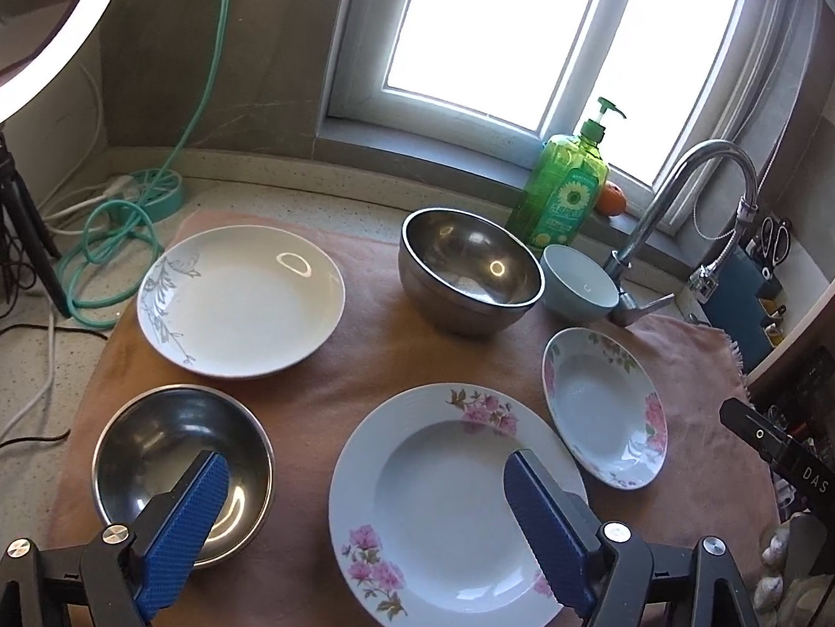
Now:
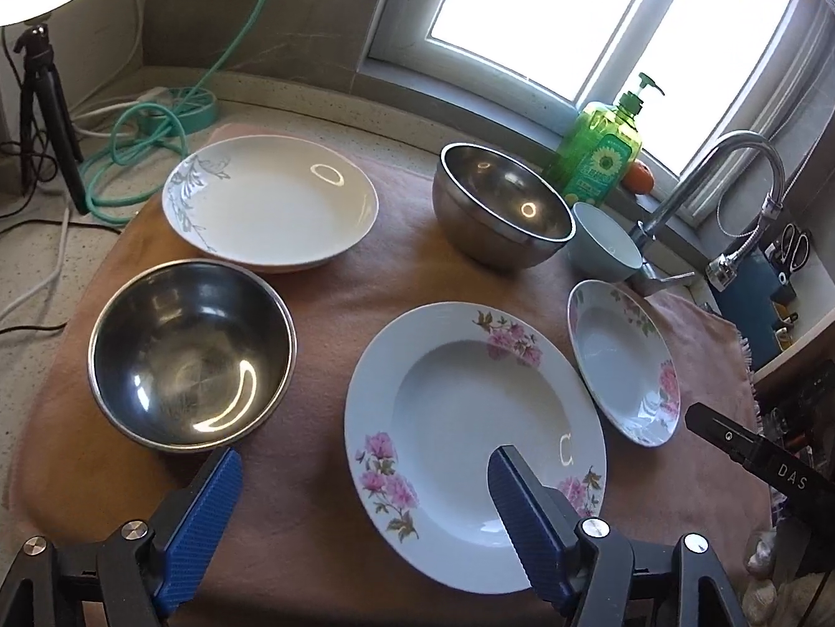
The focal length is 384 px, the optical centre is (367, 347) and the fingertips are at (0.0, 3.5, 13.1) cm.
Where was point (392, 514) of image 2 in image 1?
[380, 597]
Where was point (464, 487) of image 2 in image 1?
[449, 560]
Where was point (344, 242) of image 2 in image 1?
[316, 338]
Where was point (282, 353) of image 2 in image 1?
[264, 467]
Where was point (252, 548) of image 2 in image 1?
out of view
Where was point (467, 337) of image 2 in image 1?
[441, 418]
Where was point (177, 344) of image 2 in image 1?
[170, 465]
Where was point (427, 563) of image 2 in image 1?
out of view
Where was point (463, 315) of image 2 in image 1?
[436, 397]
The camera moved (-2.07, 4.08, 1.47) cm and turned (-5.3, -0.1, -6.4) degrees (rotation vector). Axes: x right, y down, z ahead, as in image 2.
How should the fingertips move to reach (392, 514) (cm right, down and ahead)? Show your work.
Same point in image 1: (380, 597)
Lens distortion: too large to triangulate
Depth: about 19.2 cm
Right of the camera: about 1.4 cm
Down from the camera: about 8.9 cm
From the fingertips = (right, down, depth) - fingertips = (1.4, 8.9, 19.2) - (0.0, 3.5, 13.1) = (1.4, 5.4, 6.1) cm
Between the fingers? no
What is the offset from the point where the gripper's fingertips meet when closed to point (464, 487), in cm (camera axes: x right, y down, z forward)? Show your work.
Same point in image 1: (449, 560)
Lens distortion: noticeable, but triangulation still works here
With the camera's turn undone = (449, 560) rotated by (5.3, 0.1, 6.4) degrees = (425, 523)
Disparity in x = 425 - 464 = -39 px
Pixels from centre = 425 - 367 = 58 px
Depth = (focal length * move right - pixels from centre * move ahead) / disparity = (384 * (-2.07) - 58 * 1.47) / (-39) = (-794.88 - 85.26) / (-39) = -880.14 / (-39) = 22.6 cm
Right of the camera: about 6.2 cm
Down from the camera: about 8.8 cm
From the fingertips = (right, down, depth) - fingertips = (6.2, 8.8, 22.6) - (0.0, 3.5, 13.1) = (6.2, 5.3, 9.5) cm
Between the fingers? no
